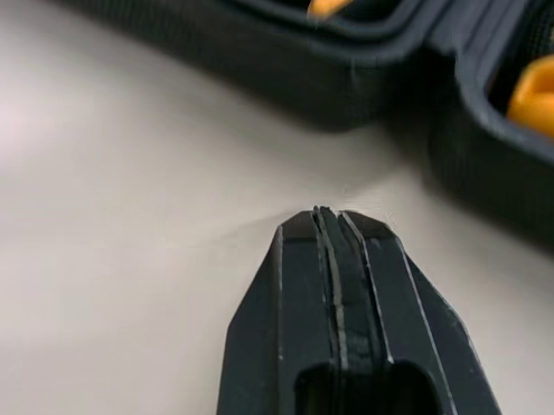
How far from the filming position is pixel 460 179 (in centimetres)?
10.2

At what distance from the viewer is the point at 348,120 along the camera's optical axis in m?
0.111

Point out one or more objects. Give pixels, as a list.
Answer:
- tool case (320, 79)

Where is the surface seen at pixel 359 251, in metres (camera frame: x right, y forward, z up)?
(0.013, 0.069, -0.007)

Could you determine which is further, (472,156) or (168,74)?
(168,74)

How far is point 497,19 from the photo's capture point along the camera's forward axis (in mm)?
102

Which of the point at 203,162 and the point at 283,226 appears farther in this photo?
the point at 203,162

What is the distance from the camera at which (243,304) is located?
0.065 m

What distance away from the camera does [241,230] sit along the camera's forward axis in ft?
0.342

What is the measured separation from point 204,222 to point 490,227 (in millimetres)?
69

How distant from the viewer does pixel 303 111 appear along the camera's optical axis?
4.60 inches

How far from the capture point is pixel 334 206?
10.7 cm

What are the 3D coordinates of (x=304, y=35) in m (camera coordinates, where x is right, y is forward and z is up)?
(0.006, 0.100, 0.039)

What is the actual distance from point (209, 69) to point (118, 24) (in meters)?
0.035

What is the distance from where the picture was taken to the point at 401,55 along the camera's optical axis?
0.314 ft

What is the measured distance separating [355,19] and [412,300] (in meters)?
0.073
